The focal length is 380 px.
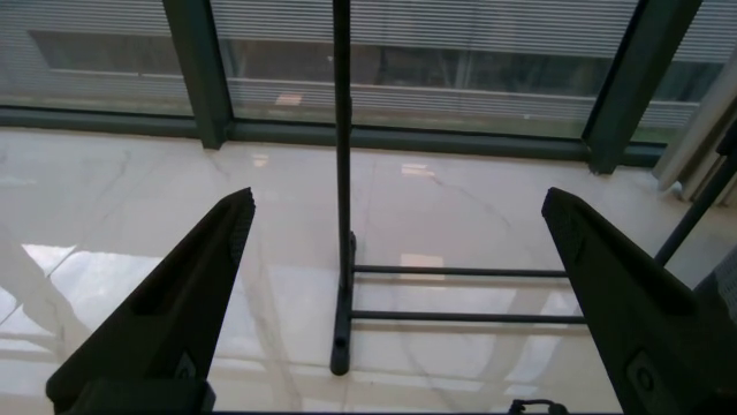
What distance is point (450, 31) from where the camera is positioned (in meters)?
1.249

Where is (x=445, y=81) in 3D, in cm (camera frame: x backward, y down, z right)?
(-135.4, -46.6, 28.7)

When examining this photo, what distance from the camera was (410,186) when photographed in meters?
1.267

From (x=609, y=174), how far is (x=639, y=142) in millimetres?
227

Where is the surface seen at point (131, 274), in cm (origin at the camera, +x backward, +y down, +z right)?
(-96.1, 16.7, -60.3)

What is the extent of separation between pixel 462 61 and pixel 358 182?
564 millimetres

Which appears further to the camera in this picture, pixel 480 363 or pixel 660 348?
pixel 480 363

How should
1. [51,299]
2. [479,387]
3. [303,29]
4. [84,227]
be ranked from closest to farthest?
[479,387] < [51,299] < [84,227] < [303,29]

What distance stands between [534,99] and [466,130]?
0.263 metres

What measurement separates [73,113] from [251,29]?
2.789 feet

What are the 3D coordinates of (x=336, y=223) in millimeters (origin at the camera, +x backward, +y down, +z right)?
(-1124, 39, -86)

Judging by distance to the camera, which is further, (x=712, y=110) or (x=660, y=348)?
(x=712, y=110)

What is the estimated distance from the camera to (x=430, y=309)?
0.902m

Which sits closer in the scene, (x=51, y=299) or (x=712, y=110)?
(x=51, y=299)

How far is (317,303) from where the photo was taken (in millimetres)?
906

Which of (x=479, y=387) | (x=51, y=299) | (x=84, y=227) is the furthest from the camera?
(x=84, y=227)

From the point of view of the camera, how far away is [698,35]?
47.11 inches

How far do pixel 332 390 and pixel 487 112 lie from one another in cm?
111.9

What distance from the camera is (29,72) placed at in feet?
4.693

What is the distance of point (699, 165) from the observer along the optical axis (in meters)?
1.204

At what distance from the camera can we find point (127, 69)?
140.0 cm

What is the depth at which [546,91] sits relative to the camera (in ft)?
4.439

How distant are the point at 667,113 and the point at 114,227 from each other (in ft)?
6.266
